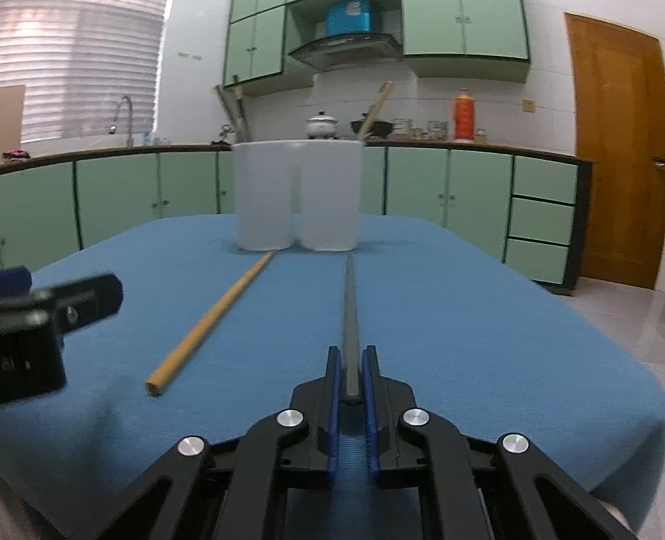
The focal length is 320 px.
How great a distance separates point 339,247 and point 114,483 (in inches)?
12.40

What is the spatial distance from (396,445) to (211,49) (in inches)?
115.95

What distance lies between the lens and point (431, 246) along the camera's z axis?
381 millimetres

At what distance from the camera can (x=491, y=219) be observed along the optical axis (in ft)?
5.25

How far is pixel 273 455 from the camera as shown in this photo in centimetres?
6.4

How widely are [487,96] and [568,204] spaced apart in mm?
1013

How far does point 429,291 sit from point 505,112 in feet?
7.35

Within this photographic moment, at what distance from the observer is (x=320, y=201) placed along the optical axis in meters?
0.35

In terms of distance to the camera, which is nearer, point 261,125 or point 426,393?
point 426,393

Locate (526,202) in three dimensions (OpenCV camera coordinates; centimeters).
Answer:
(103.7, -36.9, 148.0)

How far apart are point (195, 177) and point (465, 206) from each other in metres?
1.54

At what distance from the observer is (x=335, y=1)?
1.83 m

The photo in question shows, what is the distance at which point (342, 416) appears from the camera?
108 mm

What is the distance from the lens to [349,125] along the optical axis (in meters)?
2.38

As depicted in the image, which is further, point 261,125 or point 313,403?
point 261,125

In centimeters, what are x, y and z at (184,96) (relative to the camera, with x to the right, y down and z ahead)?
(-114.4, -131.7, 201.9)

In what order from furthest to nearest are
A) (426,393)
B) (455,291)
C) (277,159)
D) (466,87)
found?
(466,87) > (277,159) > (455,291) > (426,393)

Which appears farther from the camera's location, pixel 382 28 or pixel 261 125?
pixel 261 125

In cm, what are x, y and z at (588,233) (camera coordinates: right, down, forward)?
(181.2, -27.1, 175.7)

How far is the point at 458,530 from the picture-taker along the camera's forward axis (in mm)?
39

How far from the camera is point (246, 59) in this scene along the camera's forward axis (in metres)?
2.15

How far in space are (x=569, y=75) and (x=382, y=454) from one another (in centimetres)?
258.9

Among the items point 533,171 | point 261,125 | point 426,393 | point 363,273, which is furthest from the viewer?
point 261,125
